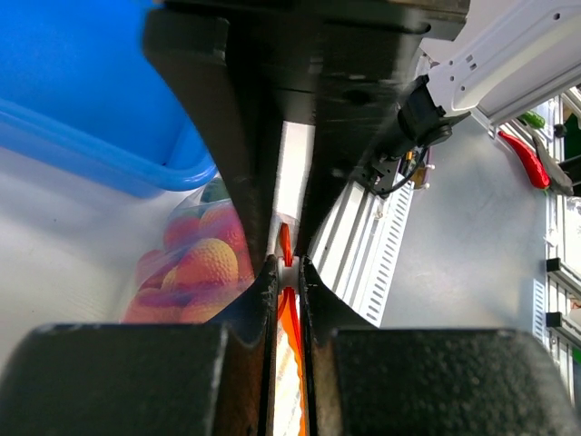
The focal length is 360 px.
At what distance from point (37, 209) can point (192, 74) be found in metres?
0.312

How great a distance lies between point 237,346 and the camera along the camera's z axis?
44 millimetres

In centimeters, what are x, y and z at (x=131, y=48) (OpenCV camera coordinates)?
(-19.4, -20.6, 42.0)

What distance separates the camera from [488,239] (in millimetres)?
657

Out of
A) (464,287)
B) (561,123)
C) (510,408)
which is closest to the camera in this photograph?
(510,408)

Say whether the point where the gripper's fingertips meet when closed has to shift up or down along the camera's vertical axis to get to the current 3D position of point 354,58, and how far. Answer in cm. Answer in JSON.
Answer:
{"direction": "up", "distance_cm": 5.9}

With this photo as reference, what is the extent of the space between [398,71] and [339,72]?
0.052 ft

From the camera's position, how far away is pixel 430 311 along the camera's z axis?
52.8 centimetres

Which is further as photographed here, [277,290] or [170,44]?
[277,290]

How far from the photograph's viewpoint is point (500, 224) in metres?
0.693

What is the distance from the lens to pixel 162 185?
277 millimetres

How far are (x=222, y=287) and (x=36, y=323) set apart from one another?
0.689 ft

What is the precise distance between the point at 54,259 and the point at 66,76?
0.198 meters

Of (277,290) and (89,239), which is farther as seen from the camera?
(89,239)

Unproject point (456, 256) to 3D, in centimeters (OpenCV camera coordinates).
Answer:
(27.4, 6.0, 59.6)

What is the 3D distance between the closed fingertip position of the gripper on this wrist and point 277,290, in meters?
0.028

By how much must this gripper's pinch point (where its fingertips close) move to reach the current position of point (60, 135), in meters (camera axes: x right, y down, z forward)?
(-0.162, -0.078, 0.098)

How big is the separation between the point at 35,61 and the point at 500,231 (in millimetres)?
767

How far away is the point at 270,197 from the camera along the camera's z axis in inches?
5.81

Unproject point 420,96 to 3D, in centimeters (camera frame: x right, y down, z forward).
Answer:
(16.9, -16.5, 47.0)

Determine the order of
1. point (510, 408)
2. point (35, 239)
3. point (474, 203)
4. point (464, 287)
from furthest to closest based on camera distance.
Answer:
point (474, 203), point (464, 287), point (35, 239), point (510, 408)

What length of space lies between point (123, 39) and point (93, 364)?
1.595ft

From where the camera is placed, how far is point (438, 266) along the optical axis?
1.857ft

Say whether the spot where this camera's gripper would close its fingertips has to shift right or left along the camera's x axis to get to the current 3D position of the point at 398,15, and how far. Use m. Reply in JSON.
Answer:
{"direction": "right", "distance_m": 0.025}

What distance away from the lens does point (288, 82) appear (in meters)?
0.107

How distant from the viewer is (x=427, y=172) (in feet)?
2.008
